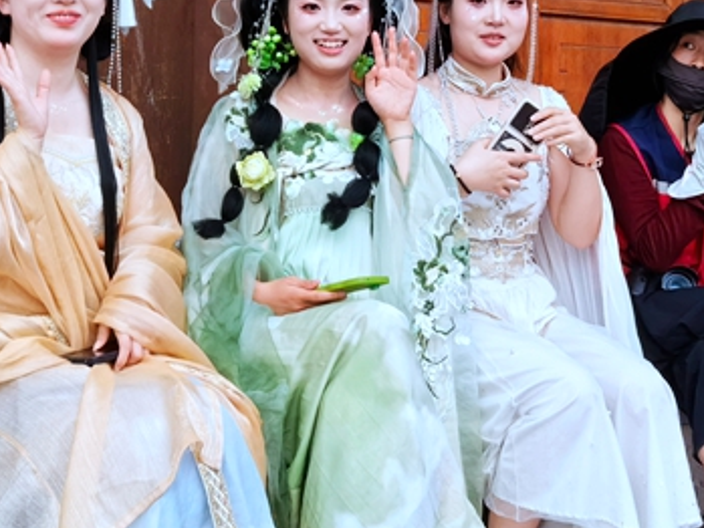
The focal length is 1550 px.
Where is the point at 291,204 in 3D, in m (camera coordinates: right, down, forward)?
(-0.14, -0.14, 3.58)

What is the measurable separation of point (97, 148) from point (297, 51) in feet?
1.86

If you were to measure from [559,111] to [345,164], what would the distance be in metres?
0.54

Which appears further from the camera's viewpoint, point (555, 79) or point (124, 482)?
point (555, 79)

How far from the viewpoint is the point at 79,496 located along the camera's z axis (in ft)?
9.21

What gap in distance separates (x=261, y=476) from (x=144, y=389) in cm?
30

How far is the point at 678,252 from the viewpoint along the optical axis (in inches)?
160

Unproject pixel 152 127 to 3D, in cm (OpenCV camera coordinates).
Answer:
(-60, -41, 476)

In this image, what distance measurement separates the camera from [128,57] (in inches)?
186

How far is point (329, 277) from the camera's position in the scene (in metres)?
3.54

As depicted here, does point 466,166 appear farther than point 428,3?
No

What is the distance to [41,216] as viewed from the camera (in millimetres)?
3147

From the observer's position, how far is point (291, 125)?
3.62m

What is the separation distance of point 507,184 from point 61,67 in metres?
1.07

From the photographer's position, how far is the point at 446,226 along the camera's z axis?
3.53m

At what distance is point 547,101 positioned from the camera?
13.0ft

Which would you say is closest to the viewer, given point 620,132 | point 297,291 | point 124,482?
point 124,482

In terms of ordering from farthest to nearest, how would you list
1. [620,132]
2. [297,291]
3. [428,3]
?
[428,3] → [620,132] → [297,291]

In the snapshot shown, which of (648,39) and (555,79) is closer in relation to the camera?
(648,39)

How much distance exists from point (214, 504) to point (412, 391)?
0.51 meters

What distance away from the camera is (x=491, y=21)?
12.5ft

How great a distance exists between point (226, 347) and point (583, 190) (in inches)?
39.1

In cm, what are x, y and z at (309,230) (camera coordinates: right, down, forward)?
(-10, -8, 357)
